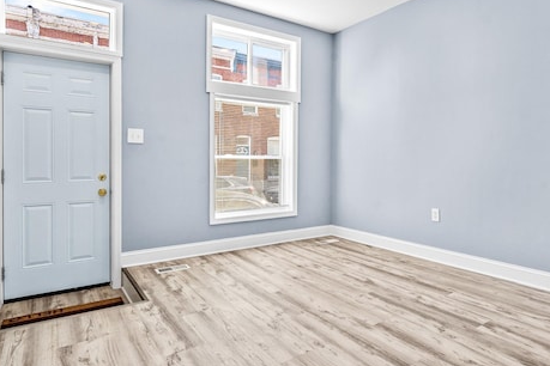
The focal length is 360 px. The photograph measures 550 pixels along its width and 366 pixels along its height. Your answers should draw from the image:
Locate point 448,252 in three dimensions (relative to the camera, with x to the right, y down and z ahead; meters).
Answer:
(1.85, 0.74, 3.75)

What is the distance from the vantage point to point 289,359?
82.7 inches

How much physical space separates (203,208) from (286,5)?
8.65 ft

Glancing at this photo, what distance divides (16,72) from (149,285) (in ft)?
7.00

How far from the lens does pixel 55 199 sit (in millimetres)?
3475

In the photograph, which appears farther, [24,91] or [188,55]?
[188,55]

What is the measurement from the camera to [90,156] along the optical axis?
3.60 meters

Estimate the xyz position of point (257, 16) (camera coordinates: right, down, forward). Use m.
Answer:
(-0.22, -2.13, 4.59)

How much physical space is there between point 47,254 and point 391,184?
363 cm

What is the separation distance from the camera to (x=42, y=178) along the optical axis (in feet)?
11.2

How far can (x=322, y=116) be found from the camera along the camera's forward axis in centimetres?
528

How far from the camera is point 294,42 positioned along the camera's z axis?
4959 millimetres

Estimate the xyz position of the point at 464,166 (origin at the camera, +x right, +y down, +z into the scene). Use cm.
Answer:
(196, -17, 359)

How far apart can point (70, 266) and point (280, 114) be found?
9.89 ft

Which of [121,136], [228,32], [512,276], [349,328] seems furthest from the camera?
[228,32]

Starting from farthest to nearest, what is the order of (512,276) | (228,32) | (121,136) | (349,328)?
(228,32) > (121,136) > (512,276) > (349,328)

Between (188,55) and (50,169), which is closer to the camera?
(50,169)

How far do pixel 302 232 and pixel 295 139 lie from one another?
1314 mm

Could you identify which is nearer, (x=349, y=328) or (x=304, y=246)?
(x=349, y=328)

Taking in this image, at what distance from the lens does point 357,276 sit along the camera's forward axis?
347 centimetres

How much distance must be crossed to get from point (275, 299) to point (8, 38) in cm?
304

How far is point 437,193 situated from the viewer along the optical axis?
3.86 m

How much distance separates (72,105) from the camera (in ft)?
11.4
